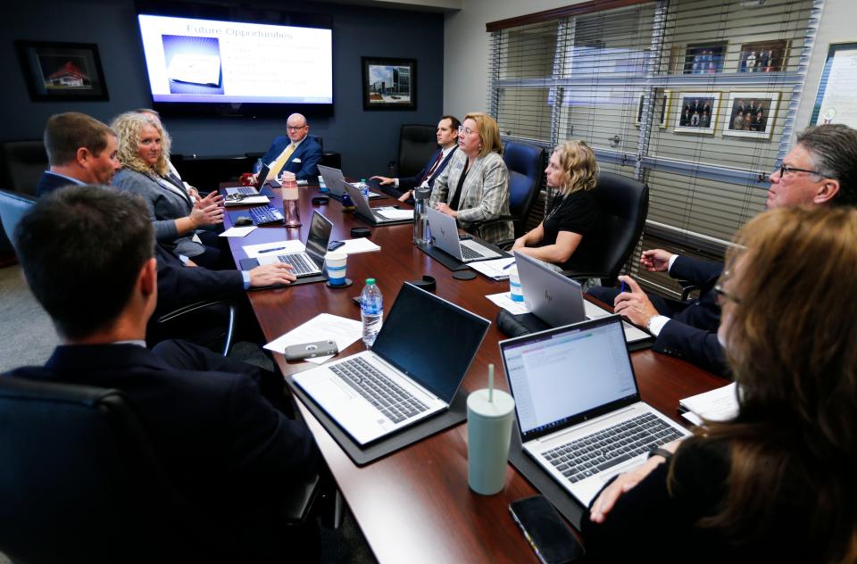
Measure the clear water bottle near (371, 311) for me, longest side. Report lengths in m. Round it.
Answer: 0.2 m
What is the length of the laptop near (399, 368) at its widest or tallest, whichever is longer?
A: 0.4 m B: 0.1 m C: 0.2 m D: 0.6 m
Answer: A
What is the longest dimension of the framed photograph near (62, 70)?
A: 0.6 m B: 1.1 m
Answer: A
